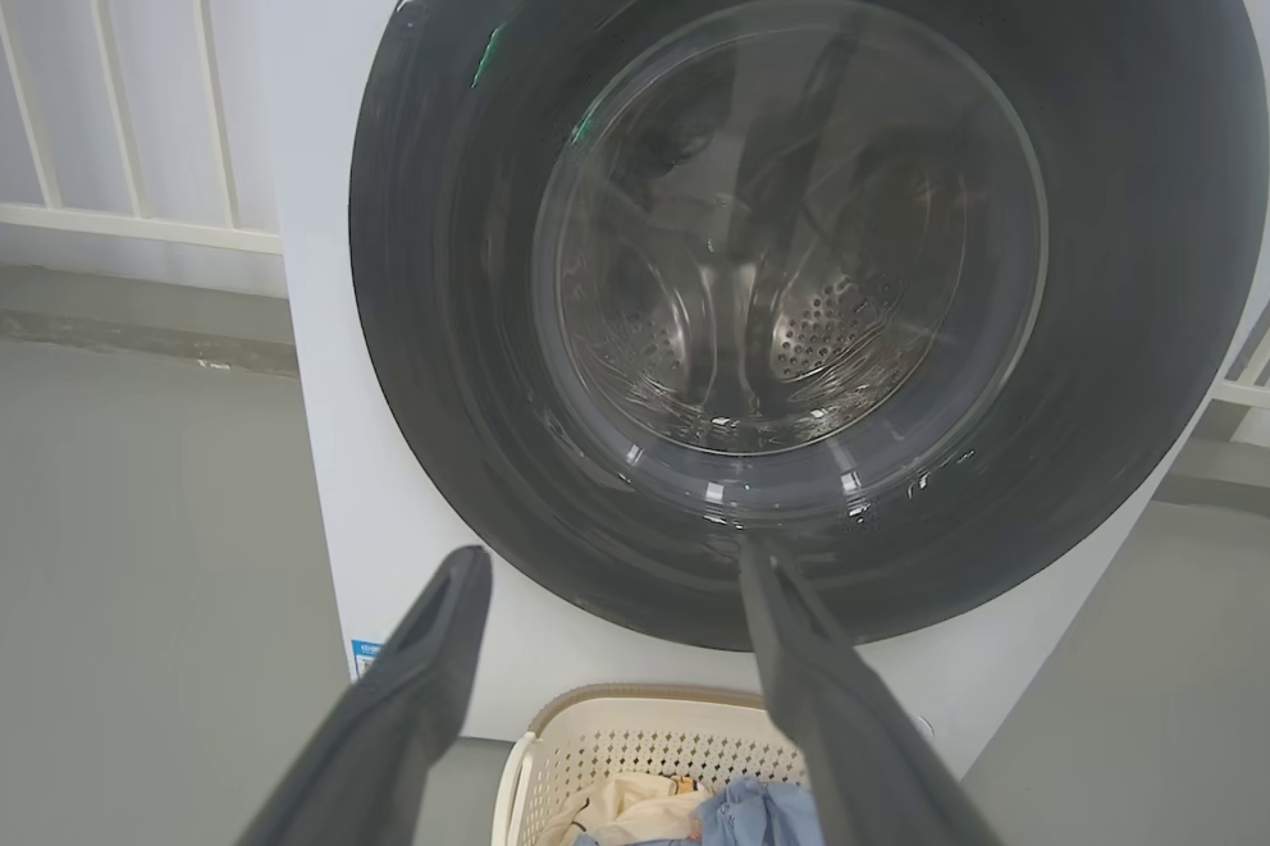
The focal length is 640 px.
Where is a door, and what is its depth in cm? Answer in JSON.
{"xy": [1119, 255], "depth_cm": 32.0}
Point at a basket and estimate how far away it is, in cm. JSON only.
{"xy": [634, 744], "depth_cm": 53.3}
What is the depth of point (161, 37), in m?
0.981
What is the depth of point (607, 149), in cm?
35.1
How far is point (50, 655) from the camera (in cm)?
62.2
